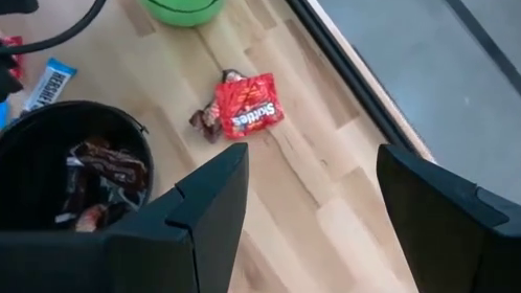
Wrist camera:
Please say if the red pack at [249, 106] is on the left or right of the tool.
left
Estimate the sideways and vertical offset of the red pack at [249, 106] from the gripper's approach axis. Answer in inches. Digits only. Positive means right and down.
[-2.6, 3.9]
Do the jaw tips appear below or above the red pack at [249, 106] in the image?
below
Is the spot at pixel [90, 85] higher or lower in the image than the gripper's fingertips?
higher
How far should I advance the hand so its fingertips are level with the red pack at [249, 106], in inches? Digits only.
12.3
